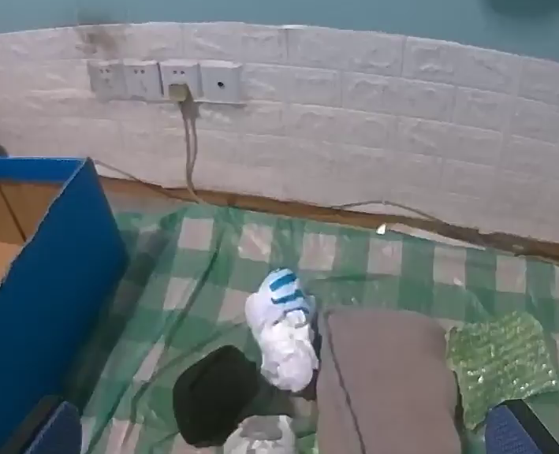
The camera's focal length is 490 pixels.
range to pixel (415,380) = 0.319 m
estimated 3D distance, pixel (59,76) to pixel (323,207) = 0.645 m
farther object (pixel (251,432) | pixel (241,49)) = Pixel (241,49)
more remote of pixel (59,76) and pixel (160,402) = Pixel (59,76)
